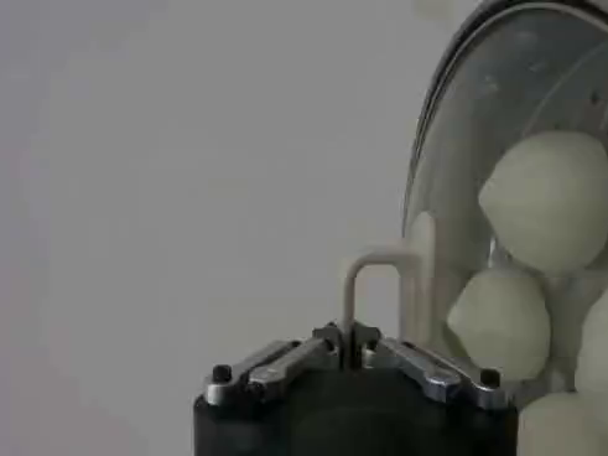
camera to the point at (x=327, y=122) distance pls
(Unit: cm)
About 50.5 cm from the camera.
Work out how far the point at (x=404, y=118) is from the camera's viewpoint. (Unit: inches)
About 19.8 in from the camera.
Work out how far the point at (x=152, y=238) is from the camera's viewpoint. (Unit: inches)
Roughly 20.4 in from the viewpoint.
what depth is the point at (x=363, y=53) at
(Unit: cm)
The depth is 49.6 cm.
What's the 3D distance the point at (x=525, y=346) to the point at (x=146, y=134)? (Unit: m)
About 0.457 m apart.
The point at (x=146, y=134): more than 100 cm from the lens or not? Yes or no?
No
